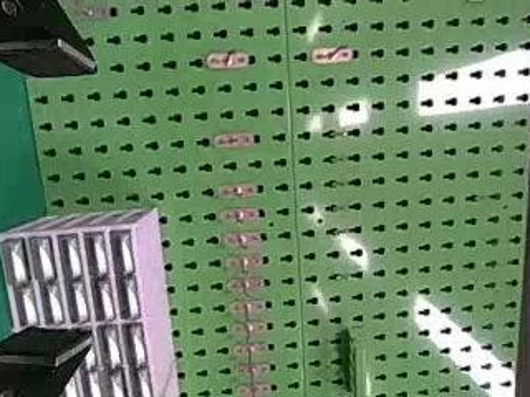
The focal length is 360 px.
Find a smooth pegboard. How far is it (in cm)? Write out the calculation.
Location: (383, 164)
Edge pixels: (47, 198), (524, 198)
Size in the image = 524 - 47 = 477 px
Physical size ≈ 98.4 cm
Distance from the camera = focal length × physical size / size in the image = 360 × 98.4 / 477 = 74.3 cm
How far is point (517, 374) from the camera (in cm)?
91.2
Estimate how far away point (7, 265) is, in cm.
55.9
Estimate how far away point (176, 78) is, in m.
0.674
